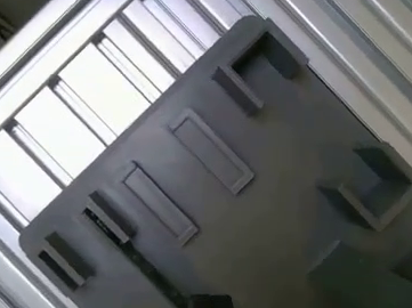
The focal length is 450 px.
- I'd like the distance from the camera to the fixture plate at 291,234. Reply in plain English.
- Depth: 28.2 cm.
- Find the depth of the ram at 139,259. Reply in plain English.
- I'd say 27.0 cm.
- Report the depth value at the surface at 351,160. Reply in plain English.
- That's 28.6 cm.
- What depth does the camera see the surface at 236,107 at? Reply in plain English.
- That's 28.2 cm.
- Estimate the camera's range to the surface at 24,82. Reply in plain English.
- 28.2 cm from the camera.
